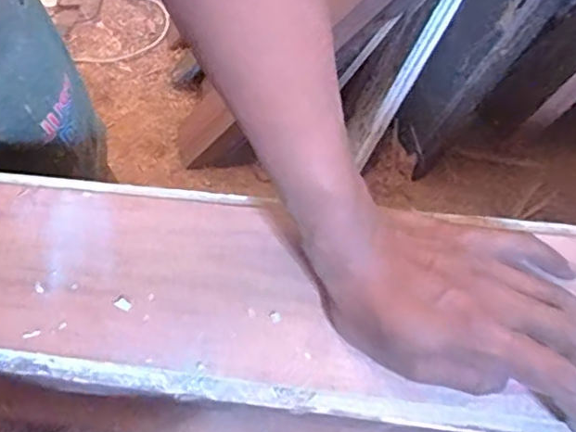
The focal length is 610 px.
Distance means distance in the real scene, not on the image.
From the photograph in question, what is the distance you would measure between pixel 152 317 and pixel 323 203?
0.134m

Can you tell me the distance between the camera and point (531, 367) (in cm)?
35.5

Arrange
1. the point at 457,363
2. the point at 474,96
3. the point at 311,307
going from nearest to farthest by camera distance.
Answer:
the point at 457,363 → the point at 311,307 → the point at 474,96

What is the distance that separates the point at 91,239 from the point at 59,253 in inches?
0.88

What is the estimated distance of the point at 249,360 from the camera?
390 millimetres

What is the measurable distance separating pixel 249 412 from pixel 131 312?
0.098 metres

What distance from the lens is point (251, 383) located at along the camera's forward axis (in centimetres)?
38.6

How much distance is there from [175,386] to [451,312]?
0.535ft

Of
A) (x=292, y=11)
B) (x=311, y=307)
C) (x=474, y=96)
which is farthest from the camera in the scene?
(x=474, y=96)

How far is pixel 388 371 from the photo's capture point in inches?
15.54

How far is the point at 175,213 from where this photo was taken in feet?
1.424

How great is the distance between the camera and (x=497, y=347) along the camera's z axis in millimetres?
356

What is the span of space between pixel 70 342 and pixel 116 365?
3.2 cm

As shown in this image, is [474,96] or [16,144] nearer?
[16,144]

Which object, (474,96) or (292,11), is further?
(474,96)

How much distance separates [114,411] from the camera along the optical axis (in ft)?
1.376

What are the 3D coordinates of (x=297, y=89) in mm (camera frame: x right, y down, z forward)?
(4, -63, 298)

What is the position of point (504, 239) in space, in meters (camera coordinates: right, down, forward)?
(0.129, 0.010, 0.403)

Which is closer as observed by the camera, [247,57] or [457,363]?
[247,57]

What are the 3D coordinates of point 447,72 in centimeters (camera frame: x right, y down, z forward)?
(29.5, -27.5, 116.9)

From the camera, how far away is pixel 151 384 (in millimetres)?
383

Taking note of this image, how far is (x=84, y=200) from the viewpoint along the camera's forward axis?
16.89 inches

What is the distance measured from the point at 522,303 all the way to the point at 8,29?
47.8cm
